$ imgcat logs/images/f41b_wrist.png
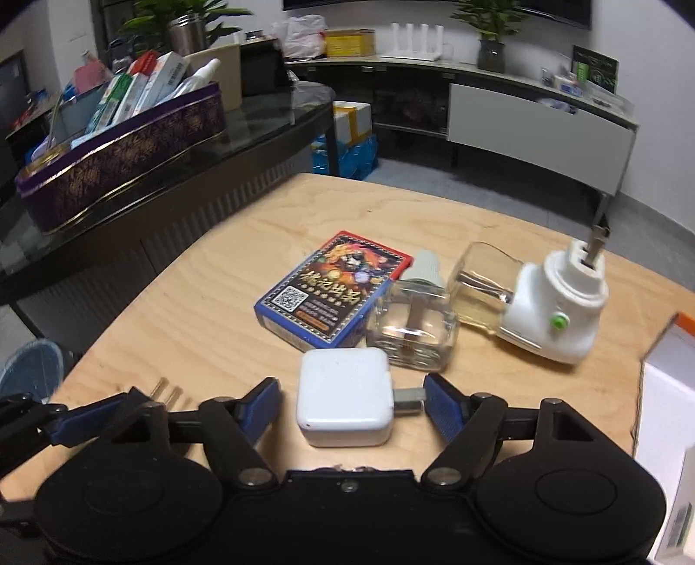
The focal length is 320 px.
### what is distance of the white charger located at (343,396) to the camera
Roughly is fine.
13 cm

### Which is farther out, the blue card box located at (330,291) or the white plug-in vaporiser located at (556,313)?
the blue card box

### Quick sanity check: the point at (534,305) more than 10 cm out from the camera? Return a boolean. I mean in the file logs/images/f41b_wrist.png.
true

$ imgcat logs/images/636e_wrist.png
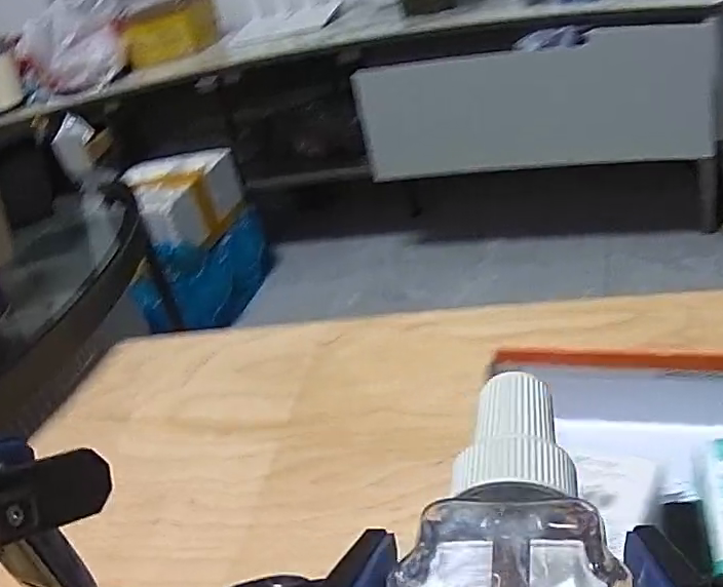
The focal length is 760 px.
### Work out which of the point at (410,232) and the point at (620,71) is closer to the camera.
the point at (620,71)

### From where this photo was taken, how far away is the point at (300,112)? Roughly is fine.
153 cm

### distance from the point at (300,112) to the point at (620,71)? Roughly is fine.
65 cm

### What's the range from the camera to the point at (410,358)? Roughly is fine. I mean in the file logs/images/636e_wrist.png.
53 cm

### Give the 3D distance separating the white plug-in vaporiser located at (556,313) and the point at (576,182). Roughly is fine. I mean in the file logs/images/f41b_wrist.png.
142 cm

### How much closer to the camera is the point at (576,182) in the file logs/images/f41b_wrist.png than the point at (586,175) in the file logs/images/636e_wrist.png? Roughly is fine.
55 cm

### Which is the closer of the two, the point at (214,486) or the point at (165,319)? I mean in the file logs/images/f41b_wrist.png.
the point at (214,486)

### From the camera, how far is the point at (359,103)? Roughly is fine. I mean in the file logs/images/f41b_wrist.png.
102 cm

